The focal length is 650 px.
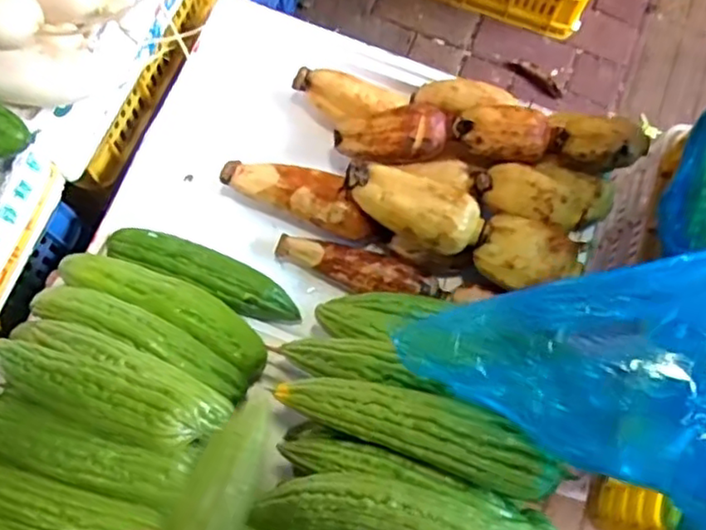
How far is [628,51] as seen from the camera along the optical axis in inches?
54.56

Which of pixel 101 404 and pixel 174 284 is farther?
pixel 174 284

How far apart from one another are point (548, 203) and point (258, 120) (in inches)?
15.83

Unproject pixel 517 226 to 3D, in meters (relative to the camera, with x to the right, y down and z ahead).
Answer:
(0.189, -0.044, 0.744)

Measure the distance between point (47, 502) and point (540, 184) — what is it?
60.7cm

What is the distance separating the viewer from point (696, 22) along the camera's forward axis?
4.519 ft

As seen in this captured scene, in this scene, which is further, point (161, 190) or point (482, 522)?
point (161, 190)

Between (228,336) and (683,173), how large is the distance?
584mm

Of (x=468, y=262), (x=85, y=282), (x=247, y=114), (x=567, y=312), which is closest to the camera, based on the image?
(x=567, y=312)

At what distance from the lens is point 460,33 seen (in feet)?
4.52

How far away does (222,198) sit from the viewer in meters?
0.87

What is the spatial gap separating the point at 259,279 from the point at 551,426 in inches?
15.71

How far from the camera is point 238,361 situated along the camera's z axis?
0.71 metres

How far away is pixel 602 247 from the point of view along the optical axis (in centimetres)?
115.7

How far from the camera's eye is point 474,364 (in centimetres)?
52.1

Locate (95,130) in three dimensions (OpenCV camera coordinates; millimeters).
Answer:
(-307, -160, 773)

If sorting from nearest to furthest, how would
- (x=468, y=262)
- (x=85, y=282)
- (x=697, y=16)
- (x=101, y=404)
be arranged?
1. (x=101, y=404)
2. (x=85, y=282)
3. (x=468, y=262)
4. (x=697, y=16)

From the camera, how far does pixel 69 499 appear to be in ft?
1.89

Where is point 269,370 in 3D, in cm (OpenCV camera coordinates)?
(-10.0, 12.6, 77.8)

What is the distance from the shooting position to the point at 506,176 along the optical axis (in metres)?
0.78

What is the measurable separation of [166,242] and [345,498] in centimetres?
39.4

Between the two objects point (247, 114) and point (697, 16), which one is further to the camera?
point (697, 16)

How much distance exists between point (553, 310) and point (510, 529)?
0.20m
